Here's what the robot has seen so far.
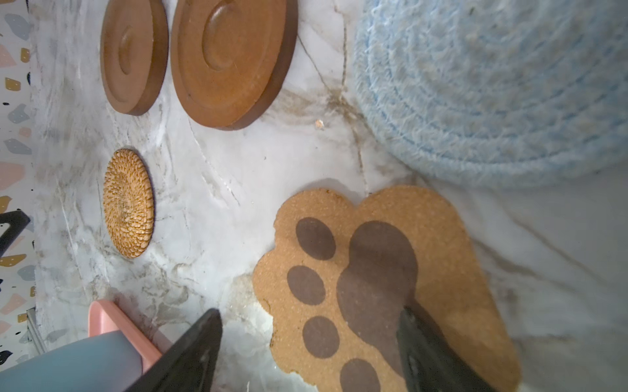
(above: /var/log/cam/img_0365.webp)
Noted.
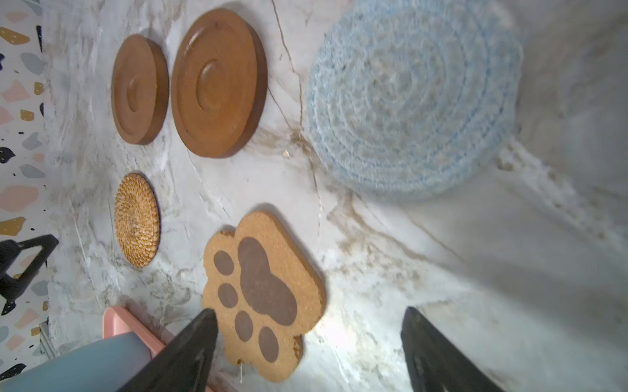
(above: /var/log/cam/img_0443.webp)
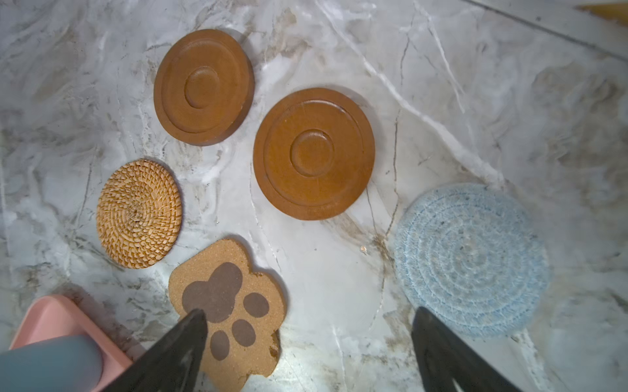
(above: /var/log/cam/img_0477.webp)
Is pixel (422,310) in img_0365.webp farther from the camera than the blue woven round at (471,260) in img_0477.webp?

No

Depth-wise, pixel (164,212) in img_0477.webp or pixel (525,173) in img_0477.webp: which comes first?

pixel (525,173) in img_0477.webp

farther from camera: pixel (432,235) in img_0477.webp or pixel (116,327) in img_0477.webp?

pixel (116,327) in img_0477.webp

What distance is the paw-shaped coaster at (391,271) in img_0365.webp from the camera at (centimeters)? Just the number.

9.9

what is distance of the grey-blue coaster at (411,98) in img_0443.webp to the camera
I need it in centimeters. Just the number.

11.0

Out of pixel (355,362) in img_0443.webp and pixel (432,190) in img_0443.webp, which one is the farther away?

pixel (355,362) in img_0443.webp

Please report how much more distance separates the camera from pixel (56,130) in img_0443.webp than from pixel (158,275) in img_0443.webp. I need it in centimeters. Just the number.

16.6

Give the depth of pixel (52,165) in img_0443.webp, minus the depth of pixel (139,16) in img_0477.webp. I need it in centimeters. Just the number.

18.9

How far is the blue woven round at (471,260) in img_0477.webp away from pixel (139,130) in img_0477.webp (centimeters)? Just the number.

33.8

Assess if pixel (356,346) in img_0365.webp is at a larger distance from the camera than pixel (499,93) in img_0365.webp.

Yes

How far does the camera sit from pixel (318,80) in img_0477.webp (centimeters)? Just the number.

20.5

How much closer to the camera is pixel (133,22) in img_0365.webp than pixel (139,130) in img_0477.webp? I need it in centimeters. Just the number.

4.9

